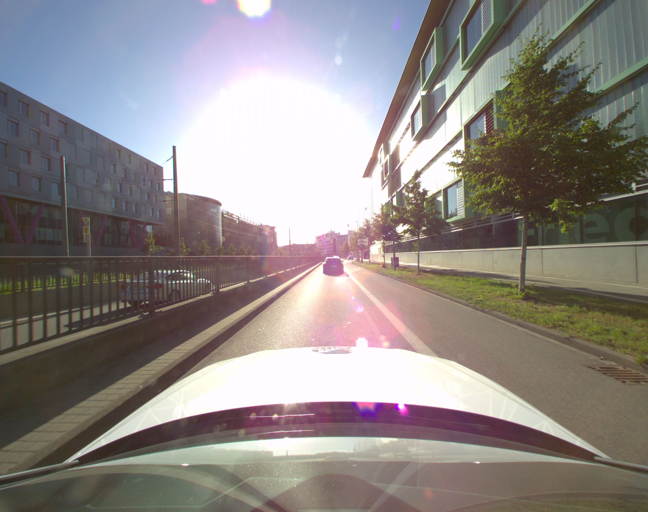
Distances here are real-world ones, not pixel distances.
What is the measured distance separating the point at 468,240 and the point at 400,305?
24039 millimetres

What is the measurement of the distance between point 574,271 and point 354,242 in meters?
35.8

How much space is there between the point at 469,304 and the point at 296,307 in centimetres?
508

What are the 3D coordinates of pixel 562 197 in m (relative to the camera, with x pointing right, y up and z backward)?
(5.58, 1.35, -5.77)

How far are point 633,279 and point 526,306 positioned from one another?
6.20 meters

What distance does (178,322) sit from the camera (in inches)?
185

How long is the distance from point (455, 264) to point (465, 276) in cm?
883

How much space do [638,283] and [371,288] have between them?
362 inches

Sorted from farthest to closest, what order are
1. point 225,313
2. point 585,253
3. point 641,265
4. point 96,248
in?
1. point 96,248
2. point 585,253
3. point 641,265
4. point 225,313

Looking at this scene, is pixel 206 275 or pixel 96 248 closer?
pixel 206 275

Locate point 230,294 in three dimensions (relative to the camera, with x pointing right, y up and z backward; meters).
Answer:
(-2.87, -1.14, -7.07)

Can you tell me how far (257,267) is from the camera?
34.0 ft

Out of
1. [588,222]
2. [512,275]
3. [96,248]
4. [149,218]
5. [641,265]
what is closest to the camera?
[641,265]

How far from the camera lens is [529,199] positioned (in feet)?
23.7

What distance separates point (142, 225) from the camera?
62979 mm

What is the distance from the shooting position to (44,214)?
1623 inches

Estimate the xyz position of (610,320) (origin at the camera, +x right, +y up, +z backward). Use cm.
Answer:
(550, -127, -472)

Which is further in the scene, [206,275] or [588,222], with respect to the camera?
[588,222]

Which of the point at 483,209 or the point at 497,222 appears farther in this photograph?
the point at 497,222

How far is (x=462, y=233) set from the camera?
2644 centimetres

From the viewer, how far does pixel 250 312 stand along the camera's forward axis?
613cm

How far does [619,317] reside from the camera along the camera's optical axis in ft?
16.3

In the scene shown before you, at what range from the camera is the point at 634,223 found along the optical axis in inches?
1807
